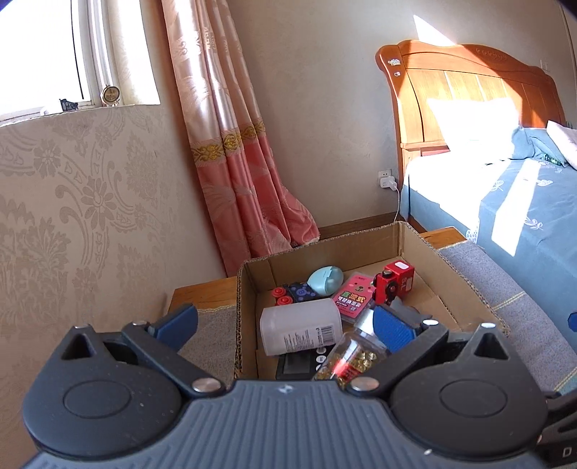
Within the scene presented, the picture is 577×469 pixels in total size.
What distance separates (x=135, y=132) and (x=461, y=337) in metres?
0.57

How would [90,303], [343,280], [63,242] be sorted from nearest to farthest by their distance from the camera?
[63,242]
[90,303]
[343,280]

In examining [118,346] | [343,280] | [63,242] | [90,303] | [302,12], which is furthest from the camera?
[302,12]

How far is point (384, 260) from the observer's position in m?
0.41

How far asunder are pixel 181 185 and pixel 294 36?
3.281 ft

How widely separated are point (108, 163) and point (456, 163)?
1.28 meters

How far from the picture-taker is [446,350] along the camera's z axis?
0.260 feet

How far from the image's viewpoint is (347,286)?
0.36 meters

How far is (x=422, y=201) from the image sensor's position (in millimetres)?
1140

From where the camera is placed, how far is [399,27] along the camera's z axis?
1021mm

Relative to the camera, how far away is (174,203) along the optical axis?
2.015ft

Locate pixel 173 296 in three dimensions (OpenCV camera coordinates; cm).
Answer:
(-20.5, 10.0, 46.1)

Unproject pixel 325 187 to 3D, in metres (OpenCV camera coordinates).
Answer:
(0.224, -0.296, 1.442)

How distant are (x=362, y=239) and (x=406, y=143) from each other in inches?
41.42

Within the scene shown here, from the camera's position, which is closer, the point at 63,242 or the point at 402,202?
the point at 63,242

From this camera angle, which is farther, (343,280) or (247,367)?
(343,280)

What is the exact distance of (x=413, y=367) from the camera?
0.07 meters

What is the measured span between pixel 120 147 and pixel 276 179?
75.1cm

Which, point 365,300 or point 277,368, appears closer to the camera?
point 277,368

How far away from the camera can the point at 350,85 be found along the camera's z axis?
1.19 metres

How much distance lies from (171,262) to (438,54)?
63.04 inches

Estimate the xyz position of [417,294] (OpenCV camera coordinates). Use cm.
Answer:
(17.8, 7.1, 32.7)

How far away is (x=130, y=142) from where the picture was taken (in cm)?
42.2
